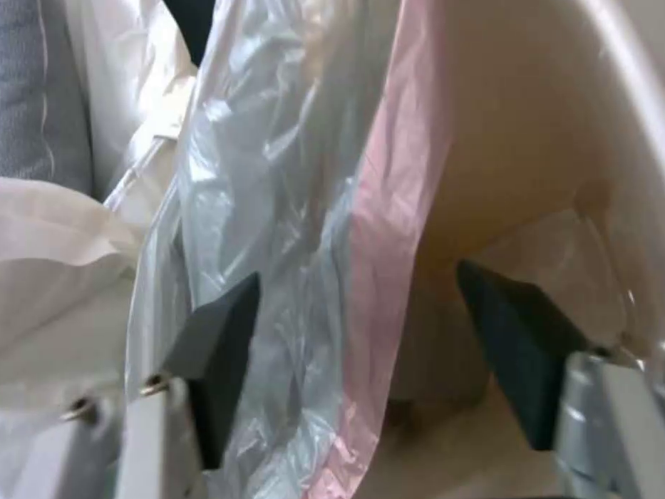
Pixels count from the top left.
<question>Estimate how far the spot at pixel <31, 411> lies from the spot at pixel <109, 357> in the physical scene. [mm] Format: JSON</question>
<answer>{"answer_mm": 73}</answer>
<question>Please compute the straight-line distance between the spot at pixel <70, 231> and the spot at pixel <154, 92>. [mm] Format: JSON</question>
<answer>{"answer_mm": 312}</answer>
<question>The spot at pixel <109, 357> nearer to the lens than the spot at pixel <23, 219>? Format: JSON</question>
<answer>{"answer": false}</answer>
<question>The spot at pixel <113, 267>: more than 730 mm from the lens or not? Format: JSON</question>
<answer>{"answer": false}</answer>
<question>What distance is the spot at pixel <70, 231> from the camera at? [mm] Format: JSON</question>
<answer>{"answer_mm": 349}</answer>
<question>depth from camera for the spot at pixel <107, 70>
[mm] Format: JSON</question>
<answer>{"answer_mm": 583}</answer>
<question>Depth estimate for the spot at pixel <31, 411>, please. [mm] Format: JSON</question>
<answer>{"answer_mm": 343}</answer>
